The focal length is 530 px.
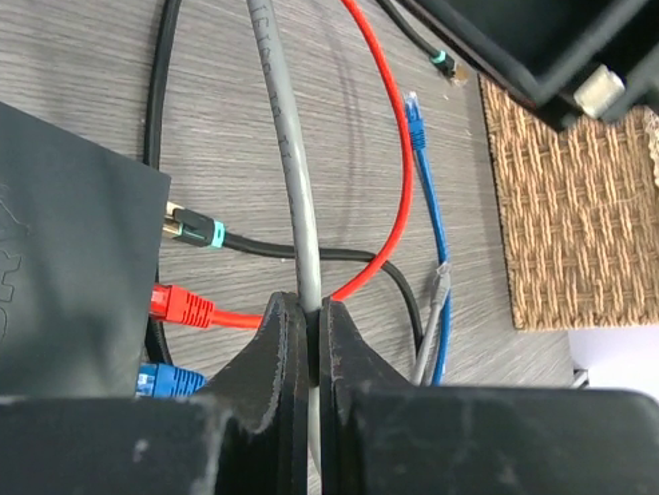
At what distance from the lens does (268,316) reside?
12.7cm

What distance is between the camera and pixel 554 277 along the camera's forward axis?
1.624 feet

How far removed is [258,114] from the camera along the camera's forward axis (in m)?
0.273

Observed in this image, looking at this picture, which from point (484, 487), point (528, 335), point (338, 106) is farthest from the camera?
point (528, 335)

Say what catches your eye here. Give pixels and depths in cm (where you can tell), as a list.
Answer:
- switch (15,248): 14.9 cm
- grey cable (282,127)

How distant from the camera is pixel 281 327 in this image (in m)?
0.118

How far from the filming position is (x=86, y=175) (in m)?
0.169

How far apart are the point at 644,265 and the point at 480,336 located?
0.503ft

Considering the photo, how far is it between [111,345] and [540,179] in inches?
17.23

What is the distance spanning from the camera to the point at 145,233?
7.19 inches

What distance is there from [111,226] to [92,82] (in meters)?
0.067

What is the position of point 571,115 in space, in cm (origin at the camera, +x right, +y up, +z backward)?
(5.7, 3.1, -12.4)

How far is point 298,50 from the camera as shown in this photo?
12.10 inches

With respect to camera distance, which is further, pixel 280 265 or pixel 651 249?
pixel 651 249

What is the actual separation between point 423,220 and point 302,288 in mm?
281

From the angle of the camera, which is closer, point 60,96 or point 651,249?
point 60,96

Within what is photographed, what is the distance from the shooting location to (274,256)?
24.4 cm

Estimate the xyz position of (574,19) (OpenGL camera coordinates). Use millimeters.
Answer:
(51, 47, -108)
